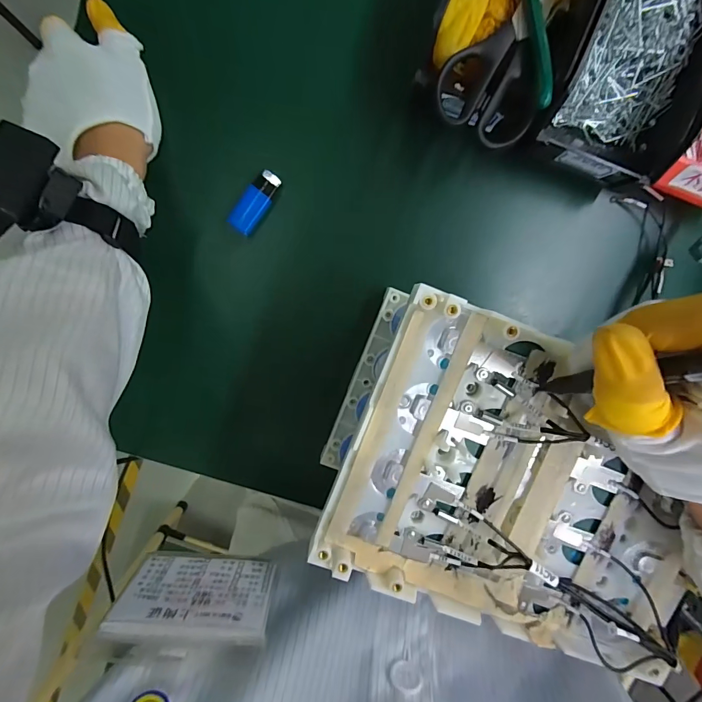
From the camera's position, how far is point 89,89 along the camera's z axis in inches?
11.65

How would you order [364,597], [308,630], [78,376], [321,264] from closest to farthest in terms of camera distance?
1. [78,376]
2. [308,630]
3. [364,597]
4. [321,264]

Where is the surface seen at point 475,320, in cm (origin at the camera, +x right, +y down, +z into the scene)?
(6.9, -1.7, 21.2)

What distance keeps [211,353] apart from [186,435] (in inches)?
3.40

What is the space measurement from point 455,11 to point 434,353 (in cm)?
26.6

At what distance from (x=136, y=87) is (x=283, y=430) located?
1.161 ft

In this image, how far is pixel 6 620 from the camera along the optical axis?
0.503 feet

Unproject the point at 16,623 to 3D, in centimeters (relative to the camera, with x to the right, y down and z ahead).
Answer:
(-13.7, 11.2, 15.8)

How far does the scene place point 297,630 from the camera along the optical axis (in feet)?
0.773

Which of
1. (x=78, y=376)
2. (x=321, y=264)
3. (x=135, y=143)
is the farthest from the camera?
(x=321, y=264)

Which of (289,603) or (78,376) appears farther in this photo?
(289,603)

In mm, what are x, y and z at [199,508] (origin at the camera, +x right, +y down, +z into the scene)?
(-491, 508, 1243)

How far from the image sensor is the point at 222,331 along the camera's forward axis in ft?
1.362

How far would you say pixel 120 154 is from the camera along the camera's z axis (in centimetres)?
29.2

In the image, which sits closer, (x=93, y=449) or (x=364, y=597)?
(x=93, y=449)

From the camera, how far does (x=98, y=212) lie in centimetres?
25.3

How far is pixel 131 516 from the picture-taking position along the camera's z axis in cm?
124.4

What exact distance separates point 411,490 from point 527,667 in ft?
0.564

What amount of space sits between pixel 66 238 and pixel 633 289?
0.471m

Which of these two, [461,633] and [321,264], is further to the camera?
[321,264]

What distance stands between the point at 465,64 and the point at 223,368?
0.356 m

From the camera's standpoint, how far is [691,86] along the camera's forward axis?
0.291m

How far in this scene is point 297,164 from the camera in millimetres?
458
